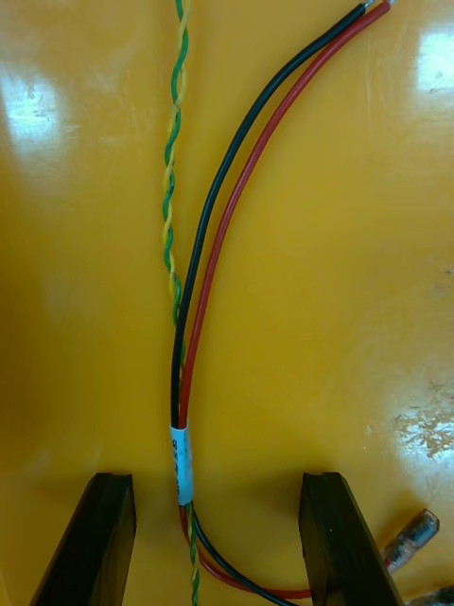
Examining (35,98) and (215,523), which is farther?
(215,523)

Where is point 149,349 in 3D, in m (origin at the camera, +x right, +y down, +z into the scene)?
(-0.017, 0.011, 0.090)

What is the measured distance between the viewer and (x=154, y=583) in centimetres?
11.2

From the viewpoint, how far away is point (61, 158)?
78mm

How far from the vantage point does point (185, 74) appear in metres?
0.074

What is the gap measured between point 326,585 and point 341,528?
0.011 metres

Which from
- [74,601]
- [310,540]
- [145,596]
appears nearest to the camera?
[74,601]

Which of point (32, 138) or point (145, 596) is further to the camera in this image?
point (145, 596)

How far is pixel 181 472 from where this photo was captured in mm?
96

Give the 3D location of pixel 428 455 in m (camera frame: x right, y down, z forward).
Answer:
(0.056, 0.041, 0.098)

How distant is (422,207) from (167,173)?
0.055m

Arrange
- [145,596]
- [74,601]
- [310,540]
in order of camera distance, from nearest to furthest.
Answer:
[74,601]
[310,540]
[145,596]

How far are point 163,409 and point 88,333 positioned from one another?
0.027m

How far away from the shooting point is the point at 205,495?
0.336ft

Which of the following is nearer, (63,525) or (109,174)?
(109,174)

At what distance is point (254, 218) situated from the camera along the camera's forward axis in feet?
0.267

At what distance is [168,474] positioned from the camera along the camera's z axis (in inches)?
3.96

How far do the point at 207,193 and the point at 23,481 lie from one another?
0.091m

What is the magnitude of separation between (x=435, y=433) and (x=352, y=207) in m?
0.063

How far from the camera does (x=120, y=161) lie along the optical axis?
7.8 centimetres

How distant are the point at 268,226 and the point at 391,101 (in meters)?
0.035

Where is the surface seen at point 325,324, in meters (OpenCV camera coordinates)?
(0.025, 0.005, 0.088)

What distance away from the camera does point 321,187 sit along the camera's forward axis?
0.261ft
